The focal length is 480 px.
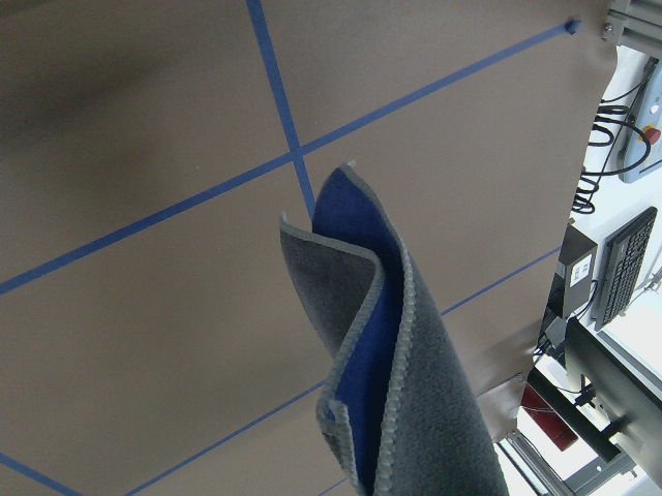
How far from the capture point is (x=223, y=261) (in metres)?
0.475

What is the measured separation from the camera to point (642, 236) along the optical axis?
3.772 feet

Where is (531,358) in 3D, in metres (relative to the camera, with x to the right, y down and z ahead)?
(0.446, 0.240, 1.075)

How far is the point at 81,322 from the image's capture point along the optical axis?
17.23 inches

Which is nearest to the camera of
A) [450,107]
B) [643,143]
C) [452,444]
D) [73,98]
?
[452,444]

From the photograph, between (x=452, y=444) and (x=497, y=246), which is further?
(x=497, y=246)

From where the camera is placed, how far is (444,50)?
442 mm

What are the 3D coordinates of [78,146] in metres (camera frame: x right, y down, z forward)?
(-0.181, -0.075, 0.343)

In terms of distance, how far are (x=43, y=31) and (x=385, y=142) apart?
29.6 cm

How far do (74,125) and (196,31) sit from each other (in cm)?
10.6

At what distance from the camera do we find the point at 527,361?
1078 millimetres

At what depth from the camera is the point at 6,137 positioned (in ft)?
1.041

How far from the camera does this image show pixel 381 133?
0.469m

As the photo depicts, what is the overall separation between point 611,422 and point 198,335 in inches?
39.16

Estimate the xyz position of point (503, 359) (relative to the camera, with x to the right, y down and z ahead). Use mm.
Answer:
(356, 225, 999)

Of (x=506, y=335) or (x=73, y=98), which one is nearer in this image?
(x=73, y=98)

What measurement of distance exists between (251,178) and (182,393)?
293 millimetres

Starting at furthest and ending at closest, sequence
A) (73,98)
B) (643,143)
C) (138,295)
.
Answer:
(643,143) > (138,295) > (73,98)

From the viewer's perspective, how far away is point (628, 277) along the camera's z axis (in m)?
1.277

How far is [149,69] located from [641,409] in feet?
3.307

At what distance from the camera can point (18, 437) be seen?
0.488 m

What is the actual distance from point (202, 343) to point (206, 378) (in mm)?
65

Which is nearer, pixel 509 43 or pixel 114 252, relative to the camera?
pixel 114 252
